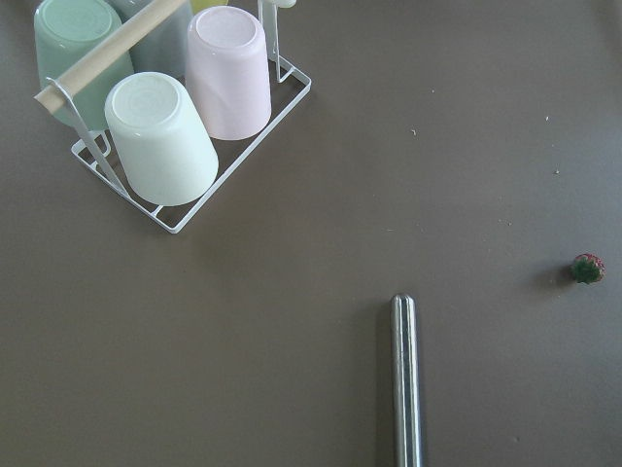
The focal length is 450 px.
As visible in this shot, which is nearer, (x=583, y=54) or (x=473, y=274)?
(x=473, y=274)

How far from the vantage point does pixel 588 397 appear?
45.7 cm

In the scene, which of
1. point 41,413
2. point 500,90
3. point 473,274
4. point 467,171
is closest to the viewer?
point 41,413

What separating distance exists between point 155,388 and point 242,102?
0.853 feet

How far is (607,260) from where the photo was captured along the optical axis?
1.665 ft

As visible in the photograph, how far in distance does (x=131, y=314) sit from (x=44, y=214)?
0.429 ft

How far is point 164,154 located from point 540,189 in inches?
16.55

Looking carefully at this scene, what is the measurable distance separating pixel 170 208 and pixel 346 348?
222 mm

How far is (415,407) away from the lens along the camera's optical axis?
1.349 feet

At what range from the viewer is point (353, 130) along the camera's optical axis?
1.668 ft

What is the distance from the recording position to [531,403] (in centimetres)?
44.7

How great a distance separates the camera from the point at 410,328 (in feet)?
1.419

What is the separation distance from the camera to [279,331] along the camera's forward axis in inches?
17.05

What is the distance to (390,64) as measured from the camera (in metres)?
0.542

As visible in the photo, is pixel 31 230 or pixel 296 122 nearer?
pixel 31 230

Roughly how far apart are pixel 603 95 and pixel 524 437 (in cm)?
43.3

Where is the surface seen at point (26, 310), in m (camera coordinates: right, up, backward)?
(-0.257, -0.067, -0.406)

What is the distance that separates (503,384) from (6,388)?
45.8 cm

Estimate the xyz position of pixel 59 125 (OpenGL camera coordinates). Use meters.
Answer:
(-0.257, 0.113, -0.461)

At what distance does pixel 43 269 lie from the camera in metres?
0.419

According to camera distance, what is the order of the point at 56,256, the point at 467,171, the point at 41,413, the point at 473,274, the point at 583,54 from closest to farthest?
the point at 41,413
the point at 56,256
the point at 473,274
the point at 467,171
the point at 583,54

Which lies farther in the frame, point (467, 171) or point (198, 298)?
point (467, 171)

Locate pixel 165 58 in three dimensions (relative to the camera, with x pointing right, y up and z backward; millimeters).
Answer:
(-123, 149, -380)
